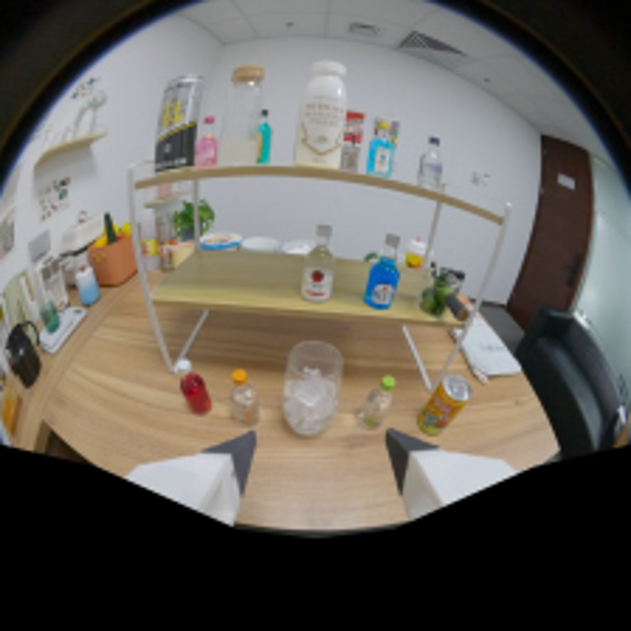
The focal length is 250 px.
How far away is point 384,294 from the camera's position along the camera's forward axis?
1.014ft

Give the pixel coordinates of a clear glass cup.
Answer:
(311,390)

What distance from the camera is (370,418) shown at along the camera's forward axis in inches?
12.84

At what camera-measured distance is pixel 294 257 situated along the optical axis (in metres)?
0.454

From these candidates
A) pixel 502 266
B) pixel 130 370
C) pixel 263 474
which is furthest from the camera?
pixel 502 266

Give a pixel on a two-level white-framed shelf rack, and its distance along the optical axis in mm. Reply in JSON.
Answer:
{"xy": [302, 176], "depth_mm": 215}

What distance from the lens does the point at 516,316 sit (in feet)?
7.292

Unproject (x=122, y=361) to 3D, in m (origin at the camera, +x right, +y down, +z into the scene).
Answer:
(-0.391, 0.091, 0.376)

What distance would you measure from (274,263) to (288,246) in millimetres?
331

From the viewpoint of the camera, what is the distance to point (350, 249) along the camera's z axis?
212.5cm

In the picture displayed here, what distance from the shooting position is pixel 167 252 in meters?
0.663

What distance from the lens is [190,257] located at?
0.419 metres

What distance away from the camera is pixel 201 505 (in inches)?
2.02

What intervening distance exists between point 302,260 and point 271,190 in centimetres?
169.7

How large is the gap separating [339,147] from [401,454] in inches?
10.83

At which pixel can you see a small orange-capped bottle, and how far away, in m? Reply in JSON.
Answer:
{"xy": [243, 398], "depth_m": 0.292}

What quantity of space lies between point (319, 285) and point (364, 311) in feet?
0.223

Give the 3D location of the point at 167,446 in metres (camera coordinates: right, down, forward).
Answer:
(-0.212, 0.185, 0.268)

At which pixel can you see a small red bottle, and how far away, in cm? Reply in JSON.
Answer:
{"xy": [192, 387], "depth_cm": 30.6}

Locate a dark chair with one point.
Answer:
(570,378)

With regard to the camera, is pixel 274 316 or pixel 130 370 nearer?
pixel 130 370

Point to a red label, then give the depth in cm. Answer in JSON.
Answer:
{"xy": [319, 269], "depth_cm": 29.3}

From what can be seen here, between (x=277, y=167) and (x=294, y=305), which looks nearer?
(x=277, y=167)
